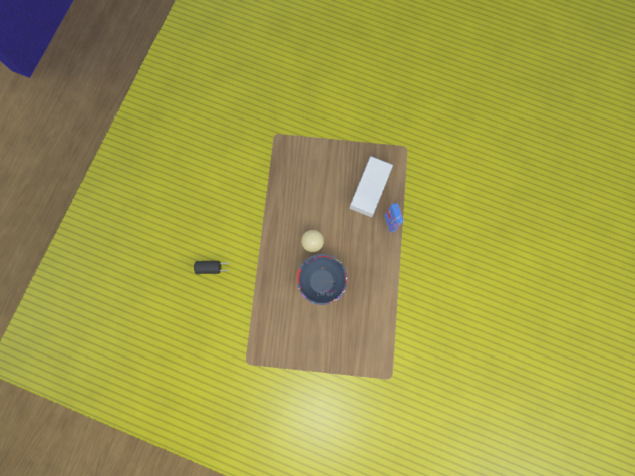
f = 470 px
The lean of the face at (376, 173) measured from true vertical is 90°.
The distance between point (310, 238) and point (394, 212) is 6.0in.
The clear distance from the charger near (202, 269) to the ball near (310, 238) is 5.3in.
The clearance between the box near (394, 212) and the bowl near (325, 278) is 4.4in.
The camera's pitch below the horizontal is 79°.
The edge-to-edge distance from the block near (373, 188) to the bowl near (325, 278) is 4.1in.
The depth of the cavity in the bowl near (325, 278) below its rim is 1.4in.
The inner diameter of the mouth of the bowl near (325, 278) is 3.2in.
